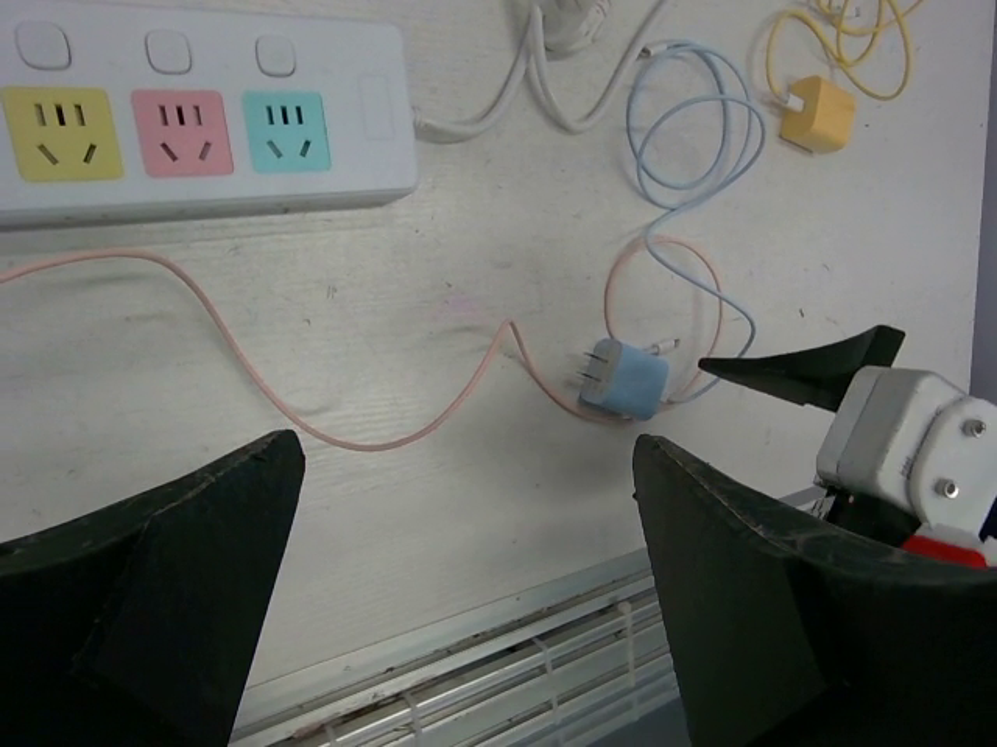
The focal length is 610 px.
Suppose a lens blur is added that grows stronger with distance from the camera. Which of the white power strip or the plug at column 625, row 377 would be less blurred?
the white power strip

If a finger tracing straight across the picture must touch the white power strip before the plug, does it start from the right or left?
left

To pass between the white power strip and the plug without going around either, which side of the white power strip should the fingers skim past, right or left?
right

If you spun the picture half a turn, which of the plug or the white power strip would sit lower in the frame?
the white power strip

